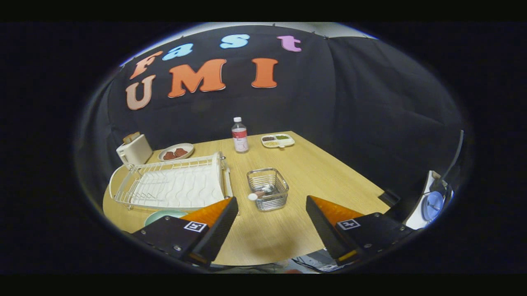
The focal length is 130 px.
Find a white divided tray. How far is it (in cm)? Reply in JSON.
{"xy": [278, 140], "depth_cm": 63.3}
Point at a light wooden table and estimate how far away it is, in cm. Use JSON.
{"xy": [313, 181], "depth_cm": 37.2}
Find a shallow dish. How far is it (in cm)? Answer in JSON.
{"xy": [176, 151], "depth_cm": 54.9}
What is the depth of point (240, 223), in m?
0.251
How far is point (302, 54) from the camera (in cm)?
59.0
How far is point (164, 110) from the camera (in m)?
0.575
